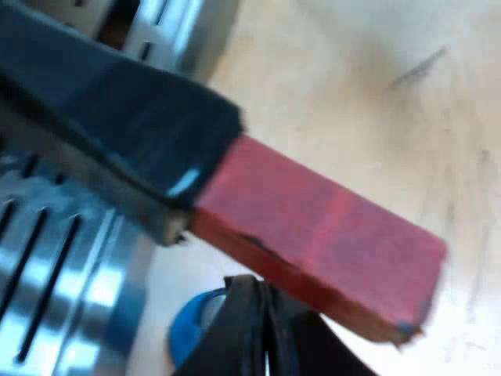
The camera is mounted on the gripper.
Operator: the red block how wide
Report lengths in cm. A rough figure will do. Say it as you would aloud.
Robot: two centimetres
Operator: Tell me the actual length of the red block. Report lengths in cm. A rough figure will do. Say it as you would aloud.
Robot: four centimetres
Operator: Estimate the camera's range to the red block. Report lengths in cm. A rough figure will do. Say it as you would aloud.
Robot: eight centimetres
